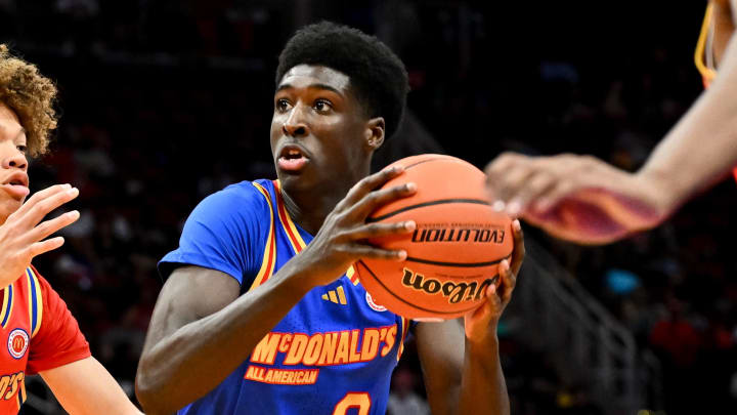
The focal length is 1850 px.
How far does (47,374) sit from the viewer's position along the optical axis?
6.86 m

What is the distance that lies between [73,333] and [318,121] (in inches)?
52.3

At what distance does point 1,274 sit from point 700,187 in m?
3.19

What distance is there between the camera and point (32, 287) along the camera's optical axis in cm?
679

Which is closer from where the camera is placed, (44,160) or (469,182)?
(469,182)

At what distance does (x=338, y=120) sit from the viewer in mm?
6410

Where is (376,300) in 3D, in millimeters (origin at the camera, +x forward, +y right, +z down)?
(5449, 23, 274)

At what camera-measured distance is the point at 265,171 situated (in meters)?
25.5

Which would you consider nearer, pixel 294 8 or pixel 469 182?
pixel 469 182

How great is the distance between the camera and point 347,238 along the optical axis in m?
4.75

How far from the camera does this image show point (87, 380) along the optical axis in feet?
22.5

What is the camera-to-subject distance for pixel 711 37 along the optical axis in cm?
359

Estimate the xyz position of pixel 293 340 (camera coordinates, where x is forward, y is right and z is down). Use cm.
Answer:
(614, -25, 44)

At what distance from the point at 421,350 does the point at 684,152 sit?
14.1 feet

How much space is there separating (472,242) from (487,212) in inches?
5.9

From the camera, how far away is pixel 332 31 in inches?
265

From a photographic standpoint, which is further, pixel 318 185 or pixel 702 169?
pixel 318 185

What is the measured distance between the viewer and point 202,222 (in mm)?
5980

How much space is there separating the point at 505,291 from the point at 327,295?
90cm

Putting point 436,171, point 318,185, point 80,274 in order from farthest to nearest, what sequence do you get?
point 80,274, point 318,185, point 436,171

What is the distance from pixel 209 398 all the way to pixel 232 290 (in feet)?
1.98

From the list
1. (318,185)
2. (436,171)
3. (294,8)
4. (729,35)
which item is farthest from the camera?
(294,8)

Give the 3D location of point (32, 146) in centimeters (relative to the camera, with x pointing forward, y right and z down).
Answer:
(710, -129, -24)
